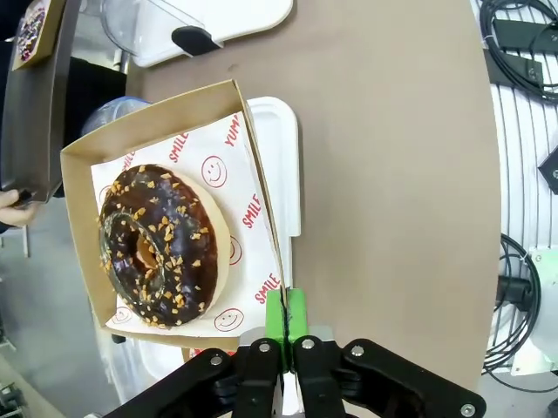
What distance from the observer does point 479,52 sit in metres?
0.309

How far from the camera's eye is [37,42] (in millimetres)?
311

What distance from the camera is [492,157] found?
0.315 metres

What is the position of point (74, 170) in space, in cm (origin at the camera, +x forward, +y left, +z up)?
(19.0, 14.4, 3.1)

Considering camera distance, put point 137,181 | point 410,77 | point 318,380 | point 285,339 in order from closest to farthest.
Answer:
point 318,380 < point 285,339 < point 137,181 < point 410,77

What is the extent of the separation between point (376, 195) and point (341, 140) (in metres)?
0.081

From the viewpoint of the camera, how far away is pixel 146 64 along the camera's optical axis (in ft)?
1.560

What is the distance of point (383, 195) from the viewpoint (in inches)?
14.48

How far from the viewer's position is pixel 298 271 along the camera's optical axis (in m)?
0.410

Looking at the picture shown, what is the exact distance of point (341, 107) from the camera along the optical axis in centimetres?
38.0

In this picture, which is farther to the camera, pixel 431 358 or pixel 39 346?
pixel 39 346

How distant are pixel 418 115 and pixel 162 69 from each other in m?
0.416

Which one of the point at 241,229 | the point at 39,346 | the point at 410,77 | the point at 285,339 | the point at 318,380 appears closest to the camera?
the point at 318,380

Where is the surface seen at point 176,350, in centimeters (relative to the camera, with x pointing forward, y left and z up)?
(49.1, 17.6, -23.7)

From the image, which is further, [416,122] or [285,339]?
[416,122]

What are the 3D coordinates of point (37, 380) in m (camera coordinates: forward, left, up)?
(2.532, 2.834, -1.958)

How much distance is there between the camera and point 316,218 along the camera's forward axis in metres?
0.399

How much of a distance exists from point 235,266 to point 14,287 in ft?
12.261

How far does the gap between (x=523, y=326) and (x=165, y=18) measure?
82.0 cm

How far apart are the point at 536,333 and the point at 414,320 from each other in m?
0.271

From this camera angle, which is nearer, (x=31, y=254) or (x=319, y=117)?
(x=319, y=117)

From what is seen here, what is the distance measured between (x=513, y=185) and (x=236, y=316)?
496 mm

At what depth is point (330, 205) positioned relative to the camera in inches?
15.43
